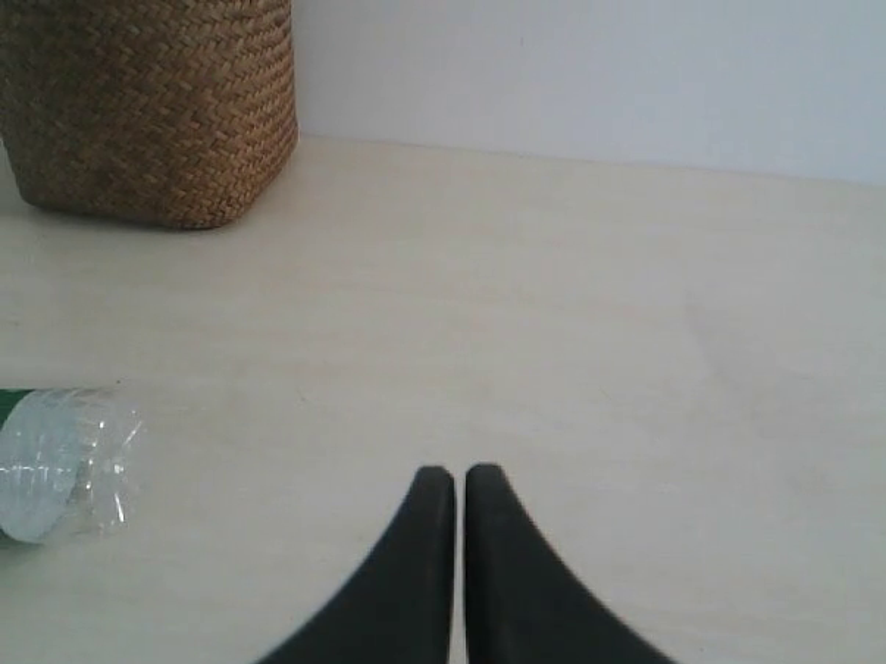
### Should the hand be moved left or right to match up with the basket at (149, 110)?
left

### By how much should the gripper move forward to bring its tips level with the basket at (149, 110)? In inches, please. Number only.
15.6

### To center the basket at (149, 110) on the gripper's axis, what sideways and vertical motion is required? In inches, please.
8.0 left, 1.4 up

